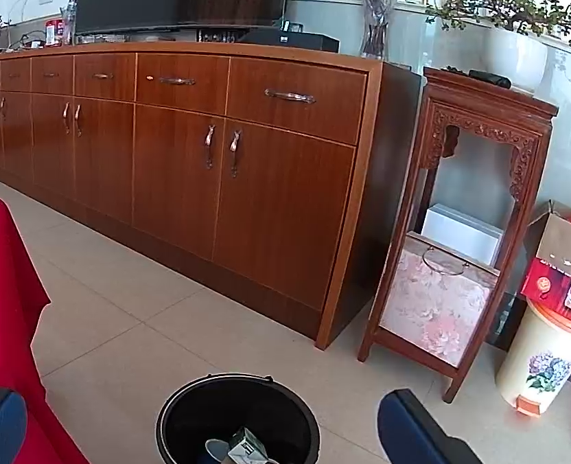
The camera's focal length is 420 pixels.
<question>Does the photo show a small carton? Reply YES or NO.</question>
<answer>YES</answer>
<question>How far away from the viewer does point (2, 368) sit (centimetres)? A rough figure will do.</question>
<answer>About 31cm</answer>
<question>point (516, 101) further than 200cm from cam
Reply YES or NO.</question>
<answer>NO</answer>
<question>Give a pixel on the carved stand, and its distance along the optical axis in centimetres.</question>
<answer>(458, 236), 111cm</answer>
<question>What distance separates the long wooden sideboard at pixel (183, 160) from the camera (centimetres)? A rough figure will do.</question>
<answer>About 126cm</answer>
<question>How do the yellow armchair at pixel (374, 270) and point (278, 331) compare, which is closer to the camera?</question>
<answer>Can't see any yellow armchair</answer>
